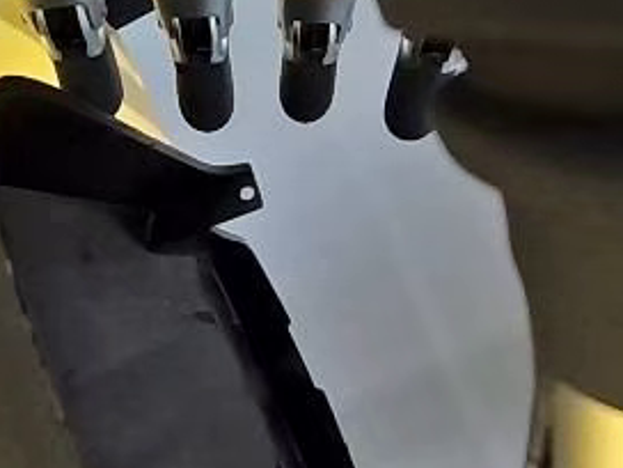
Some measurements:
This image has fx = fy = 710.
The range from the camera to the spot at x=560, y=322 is 6.6 cm.
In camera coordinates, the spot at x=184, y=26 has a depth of 16.0 cm.
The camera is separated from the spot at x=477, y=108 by 6.4 cm.
